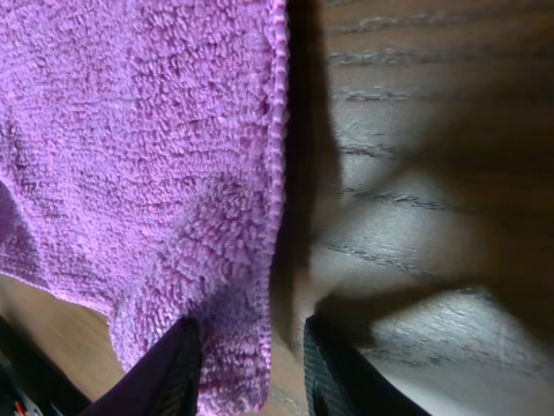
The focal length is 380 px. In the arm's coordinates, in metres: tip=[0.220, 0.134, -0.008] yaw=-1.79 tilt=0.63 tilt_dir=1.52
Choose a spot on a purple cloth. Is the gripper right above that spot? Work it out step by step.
Purple cloth: pixel (85, 113)
Going straight down, the gripper lands at: (249, 344)
Error right in the image ≈ -0.067 m
Error up in the image ≈ 0.045 m
Image right, in the arm's axes = (cos(yaw), sin(yaw)) = (cos(-1.79), sin(-1.79)) = (-0.217, -0.976)
Image up, in the arm's axes = (-sin(yaw), cos(yaw)) = (0.976, -0.217)
Move = error right · image right + error up · image up = -0.067 · (-0.217, -0.976) + 0.045 · (0.976, -0.217) = (0.058, 0.056) m
Target = tip + move = (0.220, 0.134) + (0.058, 0.056) = (0.278, 0.190) m
Distance to move = √(0.058² + 0.056²) = 0.081 m
Lined up (within 0.02 m)? 0.081 ≥ 0.02, so no
